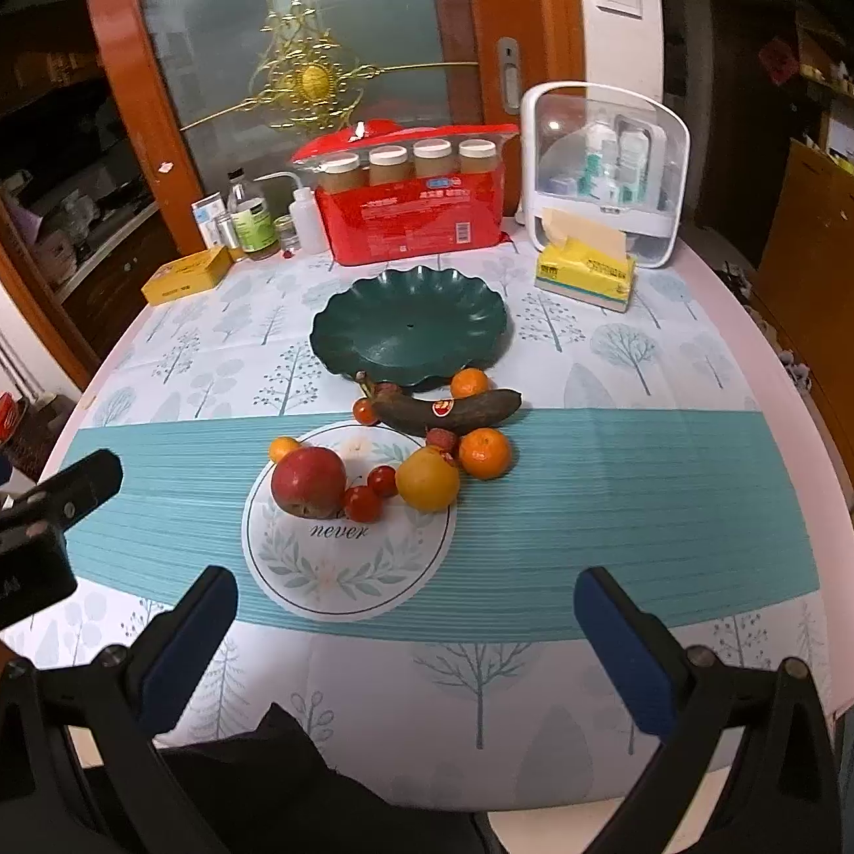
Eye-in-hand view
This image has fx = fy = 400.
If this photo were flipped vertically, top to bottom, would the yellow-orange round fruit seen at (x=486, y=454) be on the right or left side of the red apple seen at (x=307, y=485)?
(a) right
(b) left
a
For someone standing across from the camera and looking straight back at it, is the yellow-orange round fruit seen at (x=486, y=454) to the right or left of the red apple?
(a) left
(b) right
a
